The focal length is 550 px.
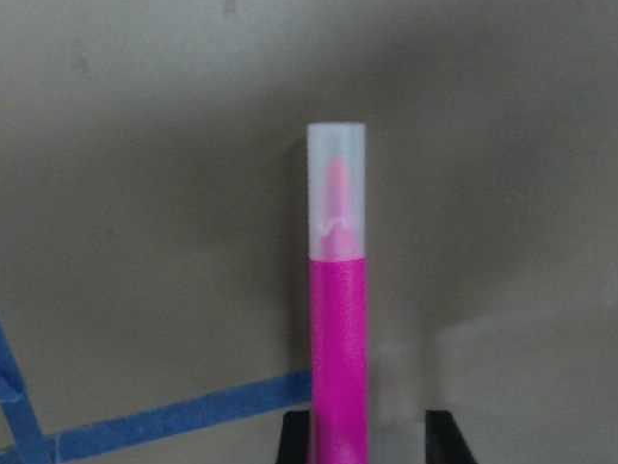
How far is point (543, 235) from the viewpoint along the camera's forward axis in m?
0.154

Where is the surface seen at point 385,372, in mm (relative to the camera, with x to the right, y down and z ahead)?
(23, 42, 165)

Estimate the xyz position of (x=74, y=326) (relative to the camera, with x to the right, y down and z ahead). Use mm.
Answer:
(-73, 29, 174)

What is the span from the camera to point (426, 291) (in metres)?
0.160

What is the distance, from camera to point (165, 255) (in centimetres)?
16.7

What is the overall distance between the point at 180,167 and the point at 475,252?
0.290ft

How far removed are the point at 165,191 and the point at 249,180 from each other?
0.026 m

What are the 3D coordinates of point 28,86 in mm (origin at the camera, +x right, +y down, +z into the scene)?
(-82, -42, 165)

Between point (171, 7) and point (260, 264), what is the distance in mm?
76

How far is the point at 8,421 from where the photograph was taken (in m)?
0.181

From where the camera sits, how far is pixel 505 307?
0.158 metres

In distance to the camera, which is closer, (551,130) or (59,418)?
(551,130)

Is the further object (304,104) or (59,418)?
(59,418)

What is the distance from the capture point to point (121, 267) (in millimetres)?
170

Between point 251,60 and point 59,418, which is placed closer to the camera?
point 251,60

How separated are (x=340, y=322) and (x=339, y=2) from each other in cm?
8.7

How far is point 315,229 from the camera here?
0.150m

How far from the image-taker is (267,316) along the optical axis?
16.6cm

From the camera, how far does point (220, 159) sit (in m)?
0.161

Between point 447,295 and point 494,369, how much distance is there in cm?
2.6

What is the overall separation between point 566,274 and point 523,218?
0.020 m
